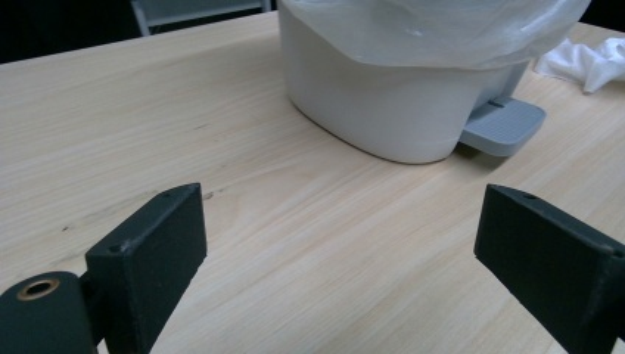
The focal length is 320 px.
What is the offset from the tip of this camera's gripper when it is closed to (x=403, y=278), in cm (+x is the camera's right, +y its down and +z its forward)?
(3.9, 4.7, 5.9)

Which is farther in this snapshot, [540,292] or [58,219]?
[58,219]

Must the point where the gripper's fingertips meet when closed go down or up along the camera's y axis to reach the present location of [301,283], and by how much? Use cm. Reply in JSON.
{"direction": "down", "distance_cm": 4.9}

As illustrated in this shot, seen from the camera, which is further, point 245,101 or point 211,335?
point 245,101

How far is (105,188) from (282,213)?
0.423ft

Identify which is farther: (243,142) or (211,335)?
(243,142)

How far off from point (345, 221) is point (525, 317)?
10.4cm

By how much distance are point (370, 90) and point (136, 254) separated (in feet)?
0.59

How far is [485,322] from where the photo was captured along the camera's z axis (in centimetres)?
15.5

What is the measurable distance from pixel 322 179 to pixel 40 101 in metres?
0.30

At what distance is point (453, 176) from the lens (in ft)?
0.76

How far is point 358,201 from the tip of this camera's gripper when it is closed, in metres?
0.10

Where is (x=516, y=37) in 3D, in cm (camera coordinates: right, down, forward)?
(10.7, -7.4, 16.7)

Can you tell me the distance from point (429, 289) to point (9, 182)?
292 mm

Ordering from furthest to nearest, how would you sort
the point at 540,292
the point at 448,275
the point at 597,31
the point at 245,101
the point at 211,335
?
the point at 597,31 → the point at 245,101 → the point at 448,275 → the point at 211,335 → the point at 540,292

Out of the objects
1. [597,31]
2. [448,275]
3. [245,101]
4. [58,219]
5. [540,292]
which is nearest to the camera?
[540,292]

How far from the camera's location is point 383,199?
0.705 feet

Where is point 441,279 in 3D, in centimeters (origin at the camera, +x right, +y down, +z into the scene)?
(6.9, 5.5, 17.2)

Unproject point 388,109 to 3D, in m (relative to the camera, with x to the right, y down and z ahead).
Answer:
(0.050, -0.045, 0.213)

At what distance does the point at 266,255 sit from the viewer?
0.601ft

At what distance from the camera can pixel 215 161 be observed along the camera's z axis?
0.806ft

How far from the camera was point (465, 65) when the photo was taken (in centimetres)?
17.2

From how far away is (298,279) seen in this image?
0.565 ft

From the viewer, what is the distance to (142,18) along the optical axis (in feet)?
5.78

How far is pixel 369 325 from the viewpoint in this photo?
0.15m

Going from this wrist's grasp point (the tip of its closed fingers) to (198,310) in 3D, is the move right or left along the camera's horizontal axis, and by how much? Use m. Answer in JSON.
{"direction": "left", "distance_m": 0.067}

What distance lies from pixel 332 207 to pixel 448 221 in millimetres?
74
